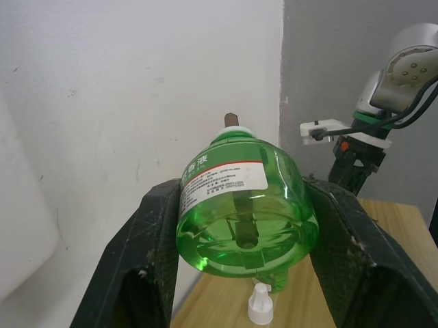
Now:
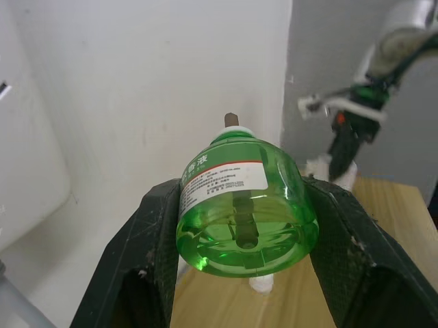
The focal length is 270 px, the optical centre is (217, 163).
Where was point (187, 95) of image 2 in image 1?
[180, 128]
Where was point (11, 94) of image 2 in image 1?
out of view
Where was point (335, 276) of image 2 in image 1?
on the gripper
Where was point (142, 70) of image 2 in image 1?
[134, 110]
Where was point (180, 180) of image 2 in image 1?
on the gripper
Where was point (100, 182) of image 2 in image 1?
[92, 223]
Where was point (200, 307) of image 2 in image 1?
out of view
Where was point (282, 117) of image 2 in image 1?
[278, 137]
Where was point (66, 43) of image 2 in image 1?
[57, 94]
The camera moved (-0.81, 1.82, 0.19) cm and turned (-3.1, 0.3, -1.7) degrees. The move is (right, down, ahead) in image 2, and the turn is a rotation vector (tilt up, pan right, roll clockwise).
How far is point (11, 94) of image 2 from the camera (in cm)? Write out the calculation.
Same point in image 1: out of view, so can't triangulate
Depth by eye ~ 10.3 cm
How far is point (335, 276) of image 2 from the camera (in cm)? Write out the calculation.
Same point in image 1: it moves with the camera, so can't triangulate
Depth by eye ~ 6.9 cm
